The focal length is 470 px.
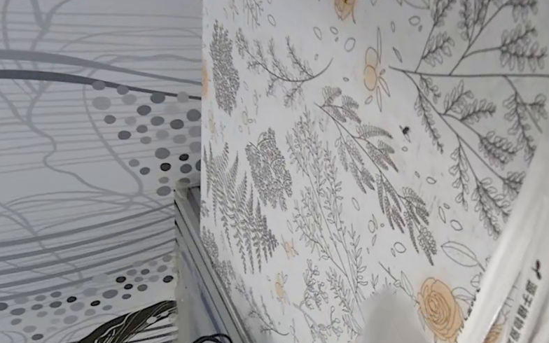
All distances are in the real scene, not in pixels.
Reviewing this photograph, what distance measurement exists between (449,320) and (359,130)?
96 millimetres

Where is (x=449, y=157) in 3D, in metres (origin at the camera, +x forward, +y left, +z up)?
(0.177, -0.068, 0.006)

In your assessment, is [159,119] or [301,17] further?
[159,119]

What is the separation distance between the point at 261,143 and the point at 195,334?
36.7 centimetres

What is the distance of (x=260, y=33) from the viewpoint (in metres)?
0.33

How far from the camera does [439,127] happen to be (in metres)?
0.18

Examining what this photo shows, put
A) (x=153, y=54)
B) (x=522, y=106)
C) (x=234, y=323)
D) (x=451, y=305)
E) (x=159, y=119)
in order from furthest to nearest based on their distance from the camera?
(x=159, y=119) > (x=153, y=54) > (x=234, y=323) > (x=451, y=305) > (x=522, y=106)

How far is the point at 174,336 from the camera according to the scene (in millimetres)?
754

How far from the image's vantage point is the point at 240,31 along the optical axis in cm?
35.4

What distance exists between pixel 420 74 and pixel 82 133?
0.42 meters

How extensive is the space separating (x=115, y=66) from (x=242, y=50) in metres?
0.20

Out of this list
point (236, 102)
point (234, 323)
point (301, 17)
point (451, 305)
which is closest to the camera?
point (451, 305)

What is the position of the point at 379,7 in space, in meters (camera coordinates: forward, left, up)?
(0.208, -0.046, 0.065)

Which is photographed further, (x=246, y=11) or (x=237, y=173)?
(x=237, y=173)

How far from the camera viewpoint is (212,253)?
0.51m

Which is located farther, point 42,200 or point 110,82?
point 42,200

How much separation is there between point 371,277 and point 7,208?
0.43m

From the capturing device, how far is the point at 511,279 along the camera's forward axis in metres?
0.15

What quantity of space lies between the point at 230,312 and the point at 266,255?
0.455ft

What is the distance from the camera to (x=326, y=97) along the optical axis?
260 millimetres

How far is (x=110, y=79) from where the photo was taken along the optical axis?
0.52 m

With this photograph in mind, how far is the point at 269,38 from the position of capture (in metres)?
0.31

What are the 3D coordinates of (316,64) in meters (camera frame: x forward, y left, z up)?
(0.265, -0.025, 0.052)
